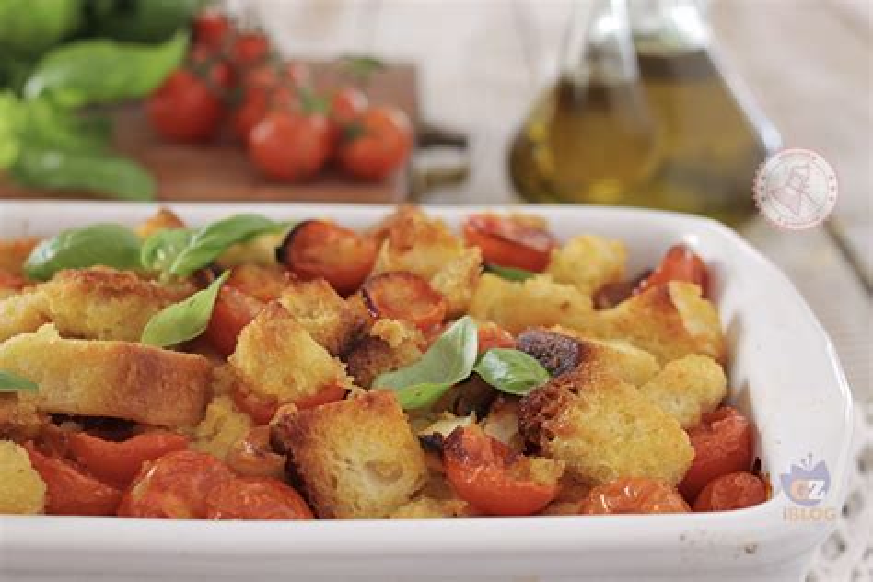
> How long is the toasted crouton at (x=605, y=430) (centimeters)?
About 4.6 centimetres
> Measure the cherry tomato at (x=122, y=453) for me, longest side. (in centimeters)
About 2.9 centimetres
> The toasted crouton at (x=605, y=430): how wide (centimeters)?
About 2.8 centimetres
> I'd like to know which is nearer the camera: the basil sprig at (x=85, y=251) or the green leafy vegetable at (x=104, y=70).
The basil sprig
